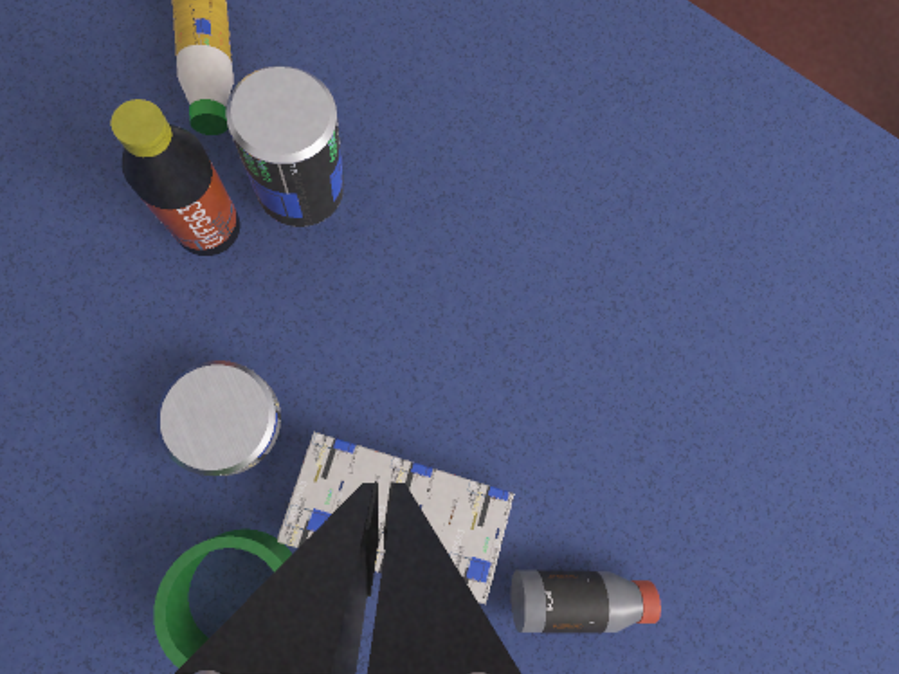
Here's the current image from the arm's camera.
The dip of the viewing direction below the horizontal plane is 75°.
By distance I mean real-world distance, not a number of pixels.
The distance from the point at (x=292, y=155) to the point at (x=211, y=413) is 19.1 centimetres.
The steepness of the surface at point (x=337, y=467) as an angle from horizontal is 0°.
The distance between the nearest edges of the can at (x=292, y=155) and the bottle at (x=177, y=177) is 2.0 centimetres.
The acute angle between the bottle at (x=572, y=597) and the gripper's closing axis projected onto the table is 1°.
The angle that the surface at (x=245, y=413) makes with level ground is 0°.
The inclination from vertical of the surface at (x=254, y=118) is 90°.
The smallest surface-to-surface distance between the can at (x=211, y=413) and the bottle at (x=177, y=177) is 9.6 centimetres.
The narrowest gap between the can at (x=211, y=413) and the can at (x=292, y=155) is 12.7 centimetres.
